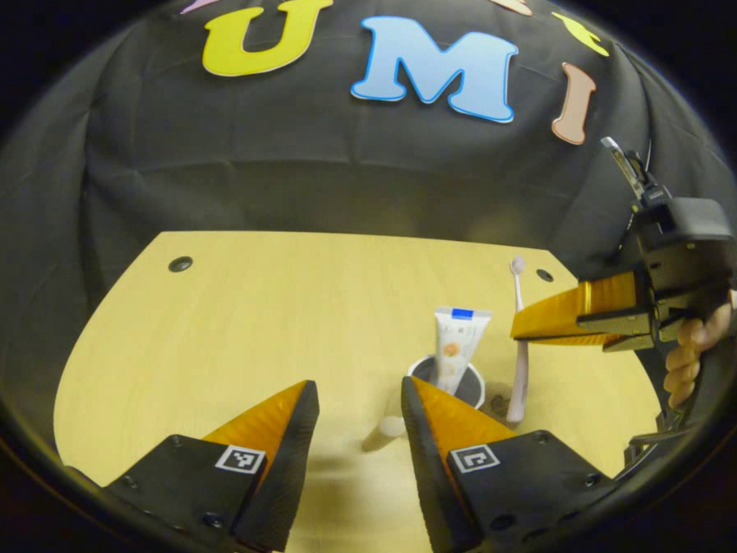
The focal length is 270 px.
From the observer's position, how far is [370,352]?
0.361 m

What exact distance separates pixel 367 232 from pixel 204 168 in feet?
1.449

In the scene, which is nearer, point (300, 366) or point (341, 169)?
point (300, 366)

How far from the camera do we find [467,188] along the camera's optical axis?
57.8 centimetres

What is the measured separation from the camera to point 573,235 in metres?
0.696

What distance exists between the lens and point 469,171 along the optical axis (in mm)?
548

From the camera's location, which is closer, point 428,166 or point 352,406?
point 352,406

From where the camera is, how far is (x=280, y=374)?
1.004 ft

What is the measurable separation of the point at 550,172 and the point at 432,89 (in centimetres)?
40.9

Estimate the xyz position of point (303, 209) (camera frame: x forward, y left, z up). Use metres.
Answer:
(0.587, 0.152, 0.180)

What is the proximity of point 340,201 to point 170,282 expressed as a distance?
1.401 feet

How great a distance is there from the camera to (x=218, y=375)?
0.932 ft

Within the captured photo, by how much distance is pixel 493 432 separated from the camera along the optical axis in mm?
82

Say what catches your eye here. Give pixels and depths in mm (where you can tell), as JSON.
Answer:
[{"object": "cup", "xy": [458, 379]}, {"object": "pale wooden desktop", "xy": [231, 337], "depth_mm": 342}, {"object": "black cloth wall", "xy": [297, 172], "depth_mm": 520}, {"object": "upright toothpaste", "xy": [458, 344]}]

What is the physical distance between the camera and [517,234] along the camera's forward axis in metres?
0.681

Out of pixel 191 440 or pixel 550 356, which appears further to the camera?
pixel 550 356

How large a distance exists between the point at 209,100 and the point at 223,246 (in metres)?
0.393

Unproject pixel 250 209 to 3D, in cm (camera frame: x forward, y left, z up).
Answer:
(56.5, 28.2, 18.3)
